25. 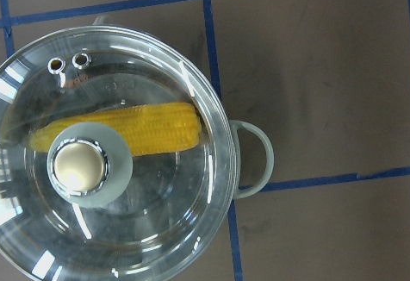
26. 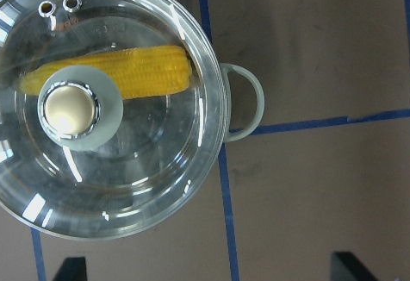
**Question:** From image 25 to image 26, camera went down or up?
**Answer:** down

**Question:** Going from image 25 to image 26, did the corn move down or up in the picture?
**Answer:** up

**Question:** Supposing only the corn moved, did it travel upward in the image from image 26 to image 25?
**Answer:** no

